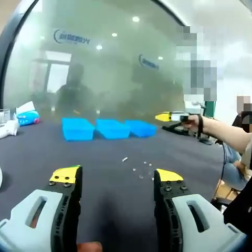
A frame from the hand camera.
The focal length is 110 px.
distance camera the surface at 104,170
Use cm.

25.2 cm

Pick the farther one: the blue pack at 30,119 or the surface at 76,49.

the surface at 76,49

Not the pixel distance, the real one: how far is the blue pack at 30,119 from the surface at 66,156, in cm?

34.5 cm

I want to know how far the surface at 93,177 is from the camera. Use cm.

22.0 cm

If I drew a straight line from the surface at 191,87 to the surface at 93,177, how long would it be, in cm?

126.4 cm

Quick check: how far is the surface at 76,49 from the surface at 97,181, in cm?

68.4 cm

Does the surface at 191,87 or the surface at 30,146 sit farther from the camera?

the surface at 191,87

